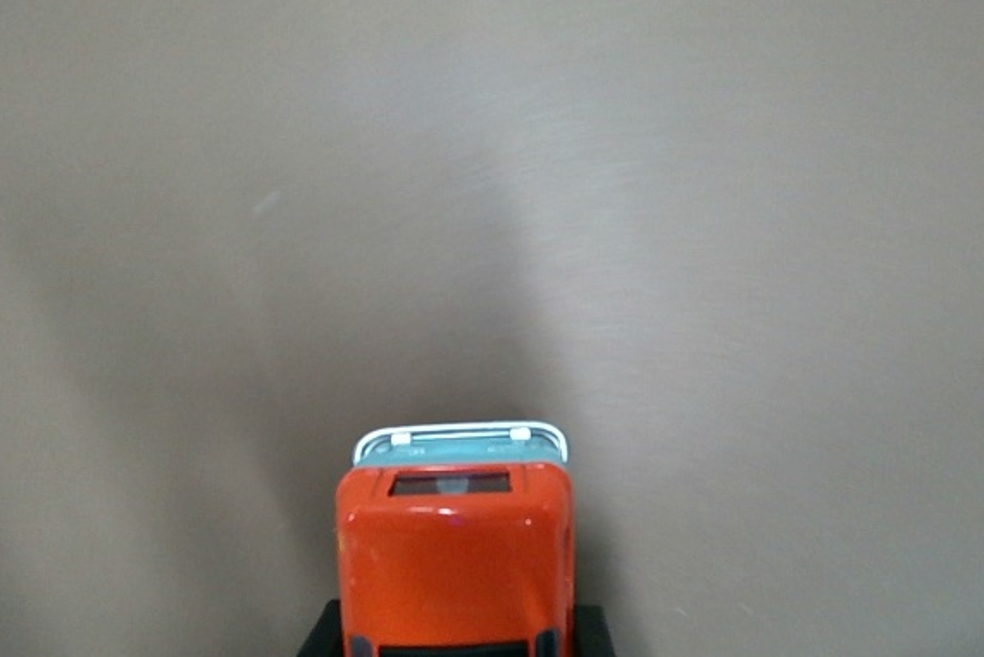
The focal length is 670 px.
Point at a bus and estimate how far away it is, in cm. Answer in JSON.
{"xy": [454, 513], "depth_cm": 12.0}
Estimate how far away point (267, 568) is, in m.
0.179
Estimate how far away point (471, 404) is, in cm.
17.6
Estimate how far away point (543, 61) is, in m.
0.166
